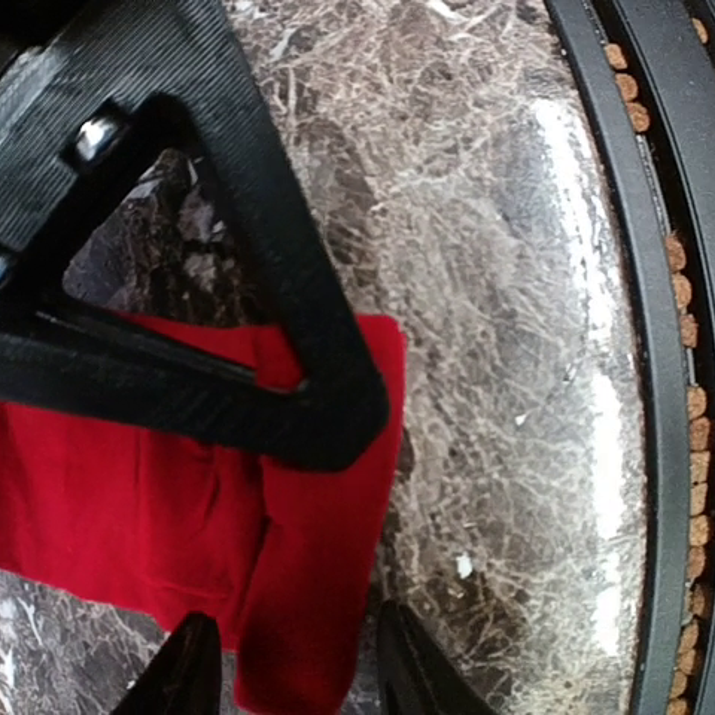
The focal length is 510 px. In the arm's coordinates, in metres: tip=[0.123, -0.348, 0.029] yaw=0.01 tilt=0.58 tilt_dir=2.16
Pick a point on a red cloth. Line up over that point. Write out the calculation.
Red cloth: at (158, 525)
Going straight down, the gripper lands at: (307, 614)
Gap right in the image: about -0.039 m
Gap up in the image: about 0.014 m
Image right, in the arm's axes = (cos(yaw), sin(yaw)) = (cos(0.01), sin(0.01)) = (1.000, 0.010)
Image up, in the arm's axes = (-sin(yaw), cos(yaw)) = (-0.010, 1.000)
Move = gap right * image right + gap up * image up = -0.039 * (1.000, 0.010) + 0.014 * (-0.010, 1.000) = (-0.039, 0.014) m
Goal = tip + move = (0.123, -0.348) + (-0.039, 0.014) = (0.084, -0.334) m
Distance to move = sqrt((-0.039)^2 + 0.014^2) = 0.041 m
Already lined up (within 0.02 m)? 0.041 >= 0.02, so no
